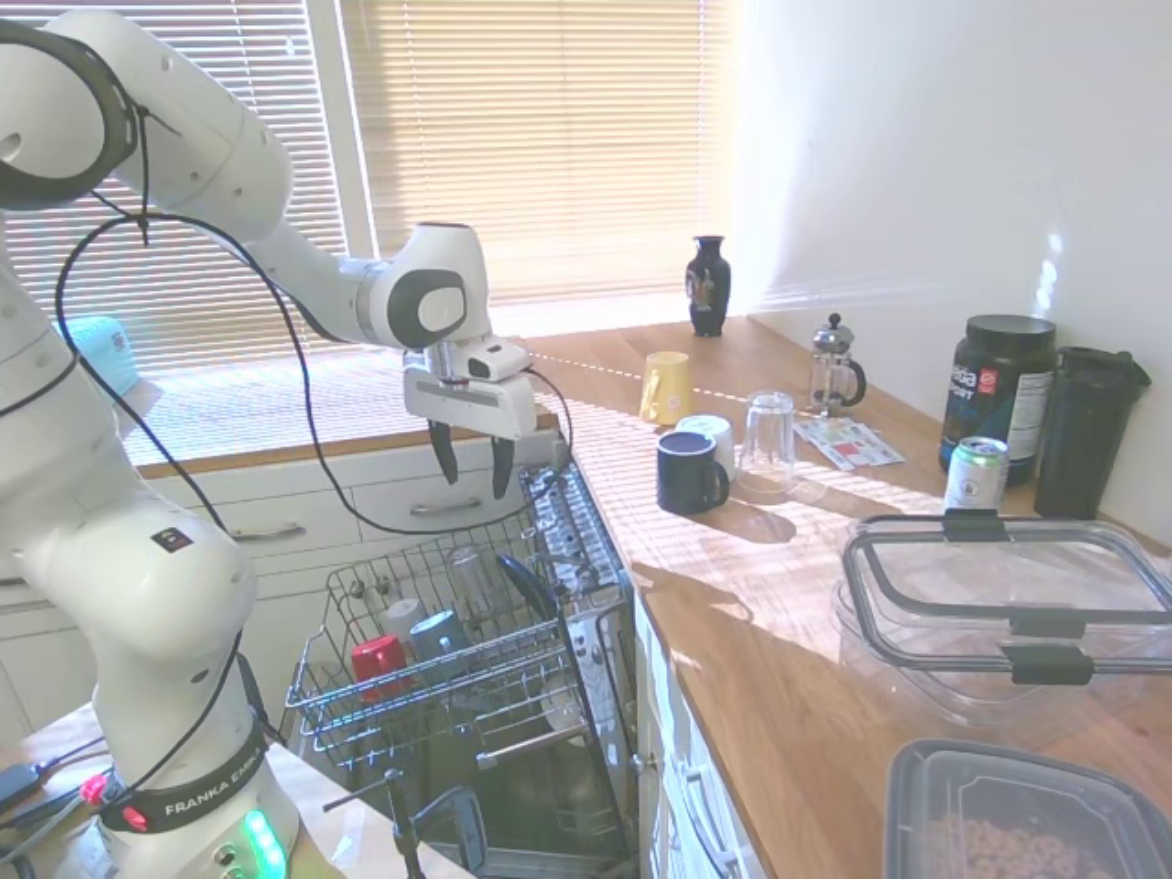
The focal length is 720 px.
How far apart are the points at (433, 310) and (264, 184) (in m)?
0.226
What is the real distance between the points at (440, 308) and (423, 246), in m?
0.076
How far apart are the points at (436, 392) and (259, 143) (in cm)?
40.8
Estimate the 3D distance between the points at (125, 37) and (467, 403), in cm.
50.2
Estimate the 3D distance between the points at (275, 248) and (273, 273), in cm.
2.8
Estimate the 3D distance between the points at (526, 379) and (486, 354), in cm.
5.9
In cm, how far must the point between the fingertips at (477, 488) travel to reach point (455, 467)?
4.5
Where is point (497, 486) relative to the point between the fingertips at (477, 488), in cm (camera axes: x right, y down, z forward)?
3.3, -0.5, -4.1
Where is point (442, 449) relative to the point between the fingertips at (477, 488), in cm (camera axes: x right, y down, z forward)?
-4.6, -5.3, -0.6
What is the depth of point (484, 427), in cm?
90.5
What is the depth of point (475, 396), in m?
0.897
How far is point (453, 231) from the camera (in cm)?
81.5
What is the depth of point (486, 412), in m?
0.893
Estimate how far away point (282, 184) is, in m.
0.598
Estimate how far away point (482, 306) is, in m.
0.868
